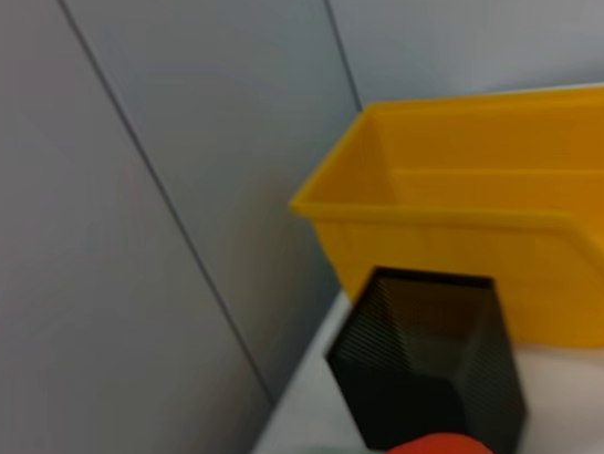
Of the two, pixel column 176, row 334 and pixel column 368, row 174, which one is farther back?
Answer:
pixel column 368, row 174
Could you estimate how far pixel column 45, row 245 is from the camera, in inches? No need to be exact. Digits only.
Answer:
14
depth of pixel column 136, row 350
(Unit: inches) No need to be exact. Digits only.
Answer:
16
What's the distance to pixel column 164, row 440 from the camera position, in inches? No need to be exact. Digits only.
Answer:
17
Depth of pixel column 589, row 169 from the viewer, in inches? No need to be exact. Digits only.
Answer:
19
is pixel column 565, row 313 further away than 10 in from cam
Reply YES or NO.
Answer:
YES.
